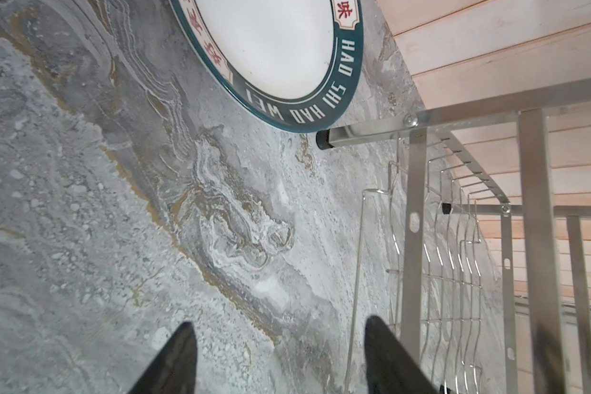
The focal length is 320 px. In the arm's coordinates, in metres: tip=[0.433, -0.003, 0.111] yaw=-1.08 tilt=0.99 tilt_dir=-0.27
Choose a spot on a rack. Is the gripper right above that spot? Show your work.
Rack: at (545, 255)
Spot straight below the gripper: (144, 285)
Error right in the image ≈ 0.123 m
Error up in the image ≈ 0.014 m
Image right, in the arm's axes = (cos(yaw), sin(yaw)) = (cos(-1.08), sin(-1.08)) = (0.471, -0.882)
Image up, in the arm's axes = (-sin(yaw), cos(yaw)) = (0.882, 0.471)
Move = error right * image right + error up * image up = 0.123 * (0.471, -0.882) + 0.014 * (0.882, 0.471) = (0.070, -0.102) m
Goal = tip + move = (0.433, -0.003) + (0.070, -0.102) = (0.503, -0.105) m
Length of the move = sqrt(0.070^2 + (-0.102)^2) = 0.124 m
Lined up (within 0.02 m)? 0.124 >= 0.02, so no
